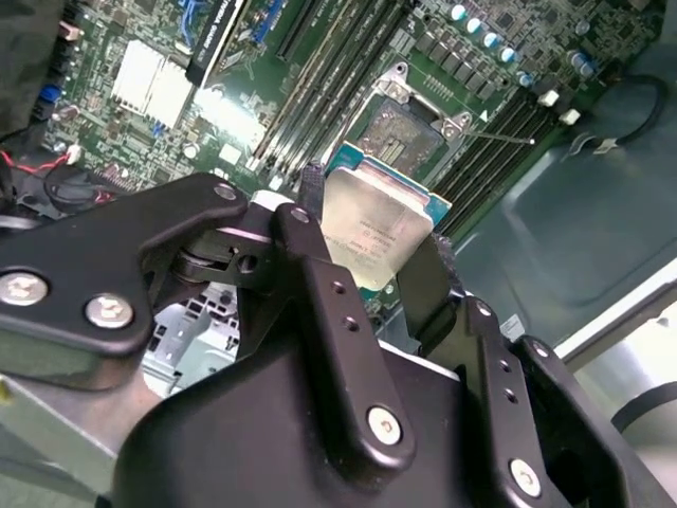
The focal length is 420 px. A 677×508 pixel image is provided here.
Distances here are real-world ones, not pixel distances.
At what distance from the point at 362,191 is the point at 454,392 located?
0.244ft

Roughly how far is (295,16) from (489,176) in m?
0.170

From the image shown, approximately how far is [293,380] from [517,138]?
0.900 ft

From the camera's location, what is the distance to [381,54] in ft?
0.860

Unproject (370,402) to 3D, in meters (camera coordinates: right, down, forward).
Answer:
(0.005, 0.023, 0.064)

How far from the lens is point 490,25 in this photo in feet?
0.837

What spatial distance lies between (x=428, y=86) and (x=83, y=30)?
225mm

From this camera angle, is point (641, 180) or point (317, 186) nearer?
point (317, 186)

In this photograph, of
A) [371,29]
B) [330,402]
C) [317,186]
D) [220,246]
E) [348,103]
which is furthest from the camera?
[348,103]

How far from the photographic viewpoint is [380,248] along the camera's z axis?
15.3 centimetres

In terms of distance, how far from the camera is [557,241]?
0.247 meters

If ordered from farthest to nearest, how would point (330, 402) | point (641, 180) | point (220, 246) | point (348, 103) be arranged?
1. point (348, 103)
2. point (641, 180)
3. point (220, 246)
4. point (330, 402)

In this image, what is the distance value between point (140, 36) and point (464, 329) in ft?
0.896

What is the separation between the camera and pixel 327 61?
267mm

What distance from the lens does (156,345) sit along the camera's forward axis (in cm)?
31.8

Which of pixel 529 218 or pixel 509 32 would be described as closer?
pixel 509 32

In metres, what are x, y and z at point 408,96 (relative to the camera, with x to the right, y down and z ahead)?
(0.048, -0.103, 0.277)

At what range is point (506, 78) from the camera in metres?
0.271

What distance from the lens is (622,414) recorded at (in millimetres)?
327

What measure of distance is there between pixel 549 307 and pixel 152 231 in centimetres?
21.2

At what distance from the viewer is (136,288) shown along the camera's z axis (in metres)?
0.067

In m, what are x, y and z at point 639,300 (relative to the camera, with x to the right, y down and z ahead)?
(0.130, 0.021, 0.178)
